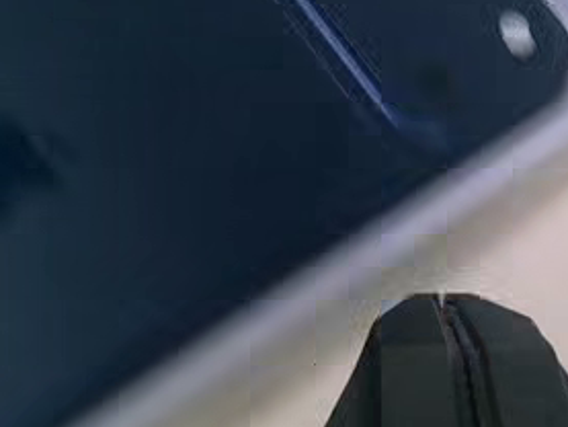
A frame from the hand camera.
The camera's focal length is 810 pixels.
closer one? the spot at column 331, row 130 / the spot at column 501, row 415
The spot at column 501, row 415

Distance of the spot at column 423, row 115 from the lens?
Approximately 170 millimetres

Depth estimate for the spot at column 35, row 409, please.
Approximately 142 millimetres

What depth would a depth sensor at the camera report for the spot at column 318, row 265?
Approximately 157 millimetres

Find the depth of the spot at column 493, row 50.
Approximately 179 millimetres

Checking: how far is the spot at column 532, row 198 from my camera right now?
Approximately 170 millimetres

